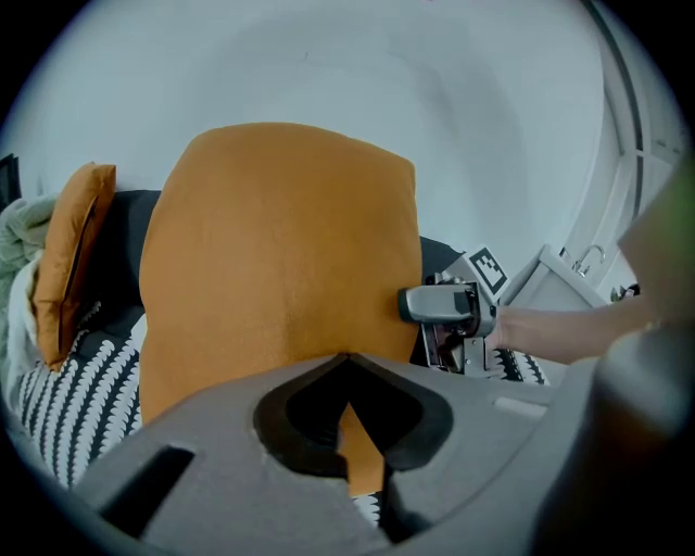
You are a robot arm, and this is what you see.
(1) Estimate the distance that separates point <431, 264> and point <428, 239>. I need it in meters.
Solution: 0.059 m
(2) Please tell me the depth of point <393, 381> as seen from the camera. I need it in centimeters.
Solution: 7.0 cm
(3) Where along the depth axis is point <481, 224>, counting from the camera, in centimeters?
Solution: 35.6 cm
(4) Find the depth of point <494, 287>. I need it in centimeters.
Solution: 15.7 cm
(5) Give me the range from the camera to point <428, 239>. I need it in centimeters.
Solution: 35.1 cm
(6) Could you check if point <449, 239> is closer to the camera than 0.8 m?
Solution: Yes
